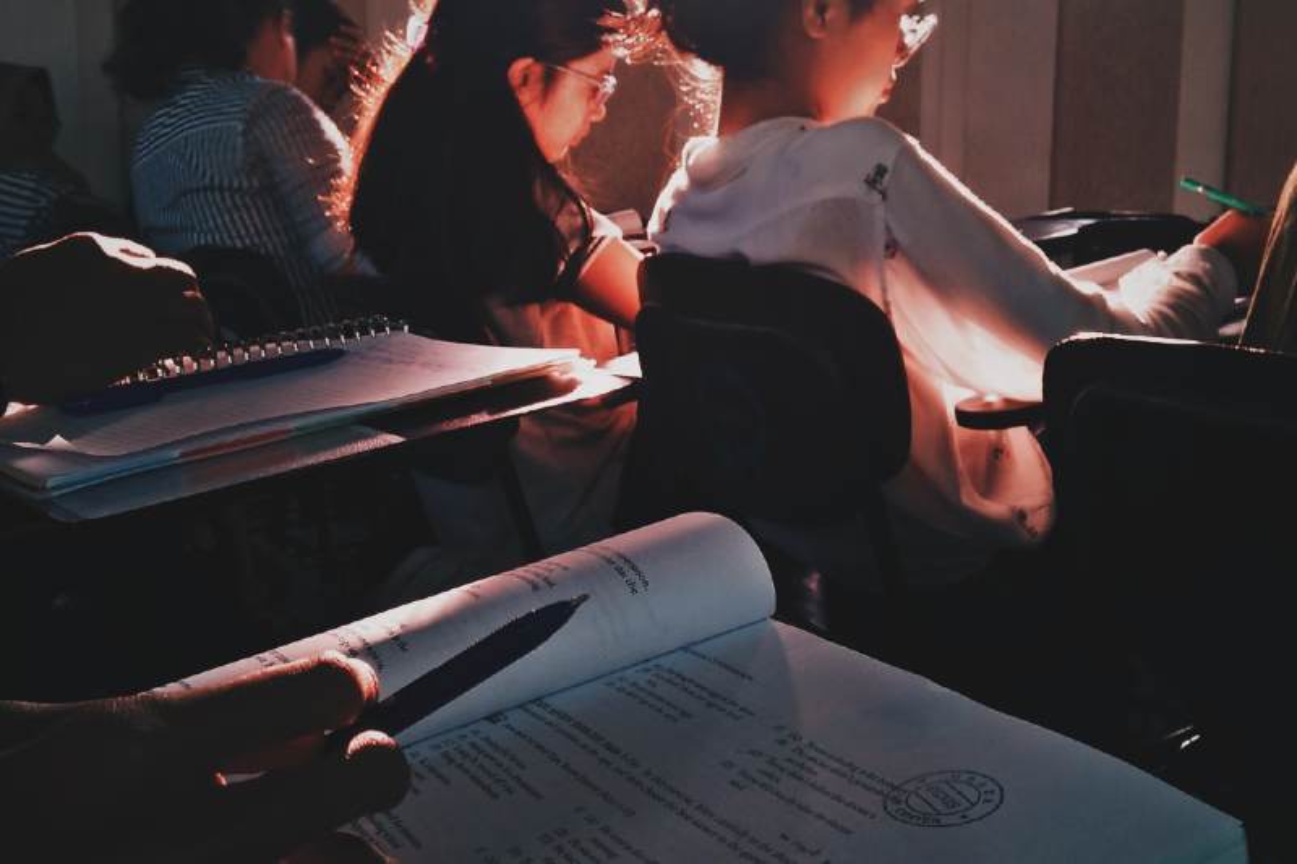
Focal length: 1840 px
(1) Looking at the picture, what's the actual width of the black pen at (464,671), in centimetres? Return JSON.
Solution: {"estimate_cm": 1.1}
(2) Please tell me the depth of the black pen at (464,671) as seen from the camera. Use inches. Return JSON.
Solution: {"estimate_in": 22.8}
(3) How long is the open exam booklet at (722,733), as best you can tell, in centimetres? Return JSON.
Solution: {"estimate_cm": 34.8}
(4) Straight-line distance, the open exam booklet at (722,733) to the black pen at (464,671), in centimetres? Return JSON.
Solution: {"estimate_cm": 9.0}
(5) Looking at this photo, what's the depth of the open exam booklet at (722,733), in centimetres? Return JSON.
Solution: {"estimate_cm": 60.7}
